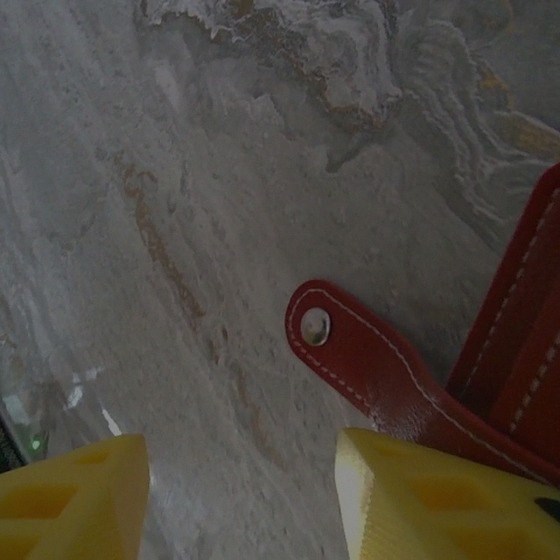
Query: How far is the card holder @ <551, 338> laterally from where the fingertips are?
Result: right by 48 millimetres
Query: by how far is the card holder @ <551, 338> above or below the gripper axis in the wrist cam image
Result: up by 34 millimetres
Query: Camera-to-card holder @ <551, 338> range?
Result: around 70 millimetres
